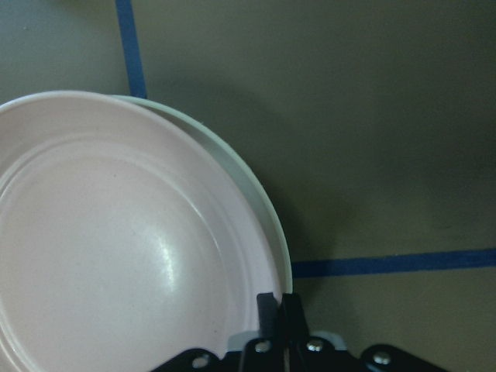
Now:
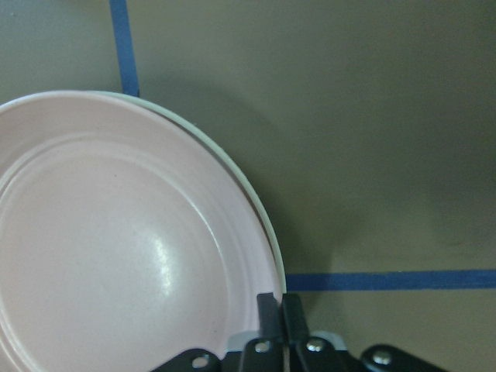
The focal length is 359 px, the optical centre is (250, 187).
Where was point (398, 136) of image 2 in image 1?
[389, 128]
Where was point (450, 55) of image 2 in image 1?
[434, 53]
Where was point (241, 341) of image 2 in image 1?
moved
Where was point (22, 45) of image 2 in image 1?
[35, 56]
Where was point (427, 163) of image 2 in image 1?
[417, 152]
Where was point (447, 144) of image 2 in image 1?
[434, 135]
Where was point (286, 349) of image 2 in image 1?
on the gripper
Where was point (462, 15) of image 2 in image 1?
[442, 16]
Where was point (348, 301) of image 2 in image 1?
[349, 285]
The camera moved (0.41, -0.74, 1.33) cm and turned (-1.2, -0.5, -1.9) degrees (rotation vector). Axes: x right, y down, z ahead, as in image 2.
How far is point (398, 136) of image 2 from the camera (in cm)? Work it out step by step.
Match in image 1: (389, 128)
Lens distortion: small
With the camera's turn undone = (389, 128) rotated by (1.2, 0.5, 1.9) degrees = (395, 125)
Shift in y = 125 − 136 = -11 px
Pixels from centre = 125 − 187 = -62 px
Depth = (focal length × move down − pixels from centre × move ahead) ÷ shift = (359 × (-0.74) − (-62) × 1.33) ÷ (-11) = (-265.66 − (-82.46)) ÷ (-11) = -183.2 ÷ (-11) = 16.7 cm
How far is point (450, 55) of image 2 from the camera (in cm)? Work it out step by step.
Match in image 1: (434, 53)
Lens distortion: small
With the camera's turn undone = (434, 53) rotated by (1.2, 0.5, 1.9) degrees = (444, 50)
Shift in x = 444 − 450 = -6 px, too small to triangulate
Estimated depth ≈ 16.3 cm
